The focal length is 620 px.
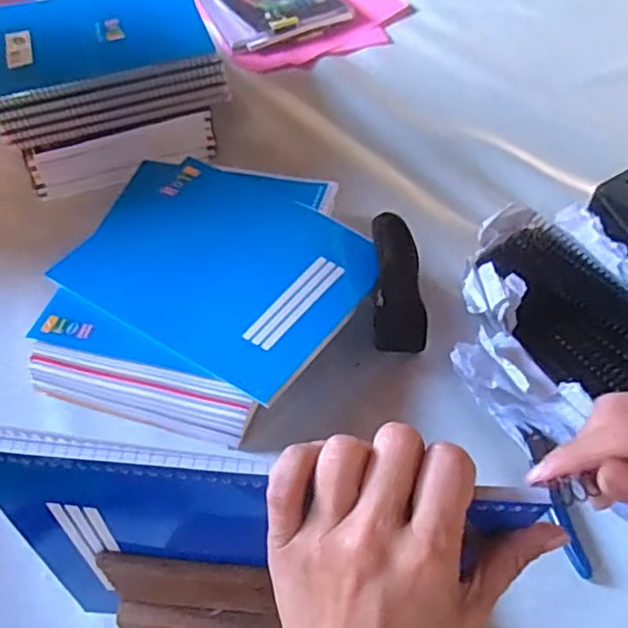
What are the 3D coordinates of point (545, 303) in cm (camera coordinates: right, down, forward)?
(19.5, -0.6, 55.1)

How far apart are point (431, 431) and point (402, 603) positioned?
29.2cm

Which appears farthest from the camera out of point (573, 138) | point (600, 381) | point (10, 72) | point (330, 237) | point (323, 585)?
point (573, 138)

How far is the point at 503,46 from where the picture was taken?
88.5 cm

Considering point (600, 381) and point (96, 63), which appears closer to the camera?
point (600, 381)

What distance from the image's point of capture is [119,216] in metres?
0.598

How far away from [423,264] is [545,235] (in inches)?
4.33

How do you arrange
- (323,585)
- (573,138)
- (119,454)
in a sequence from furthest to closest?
(573,138)
(119,454)
(323,585)

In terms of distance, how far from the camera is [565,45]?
2.927 ft

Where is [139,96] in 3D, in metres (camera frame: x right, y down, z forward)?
(-0.189, -0.228, 0.689)

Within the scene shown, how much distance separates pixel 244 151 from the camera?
750 mm

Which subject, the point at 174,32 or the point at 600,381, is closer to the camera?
the point at 600,381

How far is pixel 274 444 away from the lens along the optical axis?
51.3cm

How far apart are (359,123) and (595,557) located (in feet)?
1.759

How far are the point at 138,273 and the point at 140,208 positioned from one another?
0.278 ft

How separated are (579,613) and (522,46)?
2.397 ft

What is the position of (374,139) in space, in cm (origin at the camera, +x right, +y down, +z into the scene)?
(6.6, -19.5, 75.1)

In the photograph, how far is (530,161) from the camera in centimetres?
71.4

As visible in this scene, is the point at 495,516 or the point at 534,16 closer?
the point at 495,516

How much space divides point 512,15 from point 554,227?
47.9cm

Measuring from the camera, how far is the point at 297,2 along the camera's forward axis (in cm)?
92.2

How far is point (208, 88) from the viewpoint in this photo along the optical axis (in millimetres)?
703

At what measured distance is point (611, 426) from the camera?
245 mm
